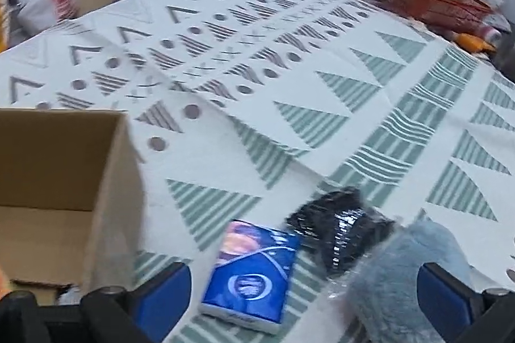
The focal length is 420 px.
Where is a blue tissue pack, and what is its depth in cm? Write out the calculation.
Location: (248, 282)
Opposite edges: (215, 265), (287, 285)
Size in pixels = √((287 − 215)² + (285 − 265)²) = 75 px
Real size ≈ 4.8 cm
Distance from the camera = focal length × real size / size in pixels = 420 × 4.8 / 75 = 26.9 cm
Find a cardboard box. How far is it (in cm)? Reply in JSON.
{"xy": [33, 192], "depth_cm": 26.6}
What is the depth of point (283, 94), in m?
0.447
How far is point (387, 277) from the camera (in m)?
0.230
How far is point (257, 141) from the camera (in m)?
0.363
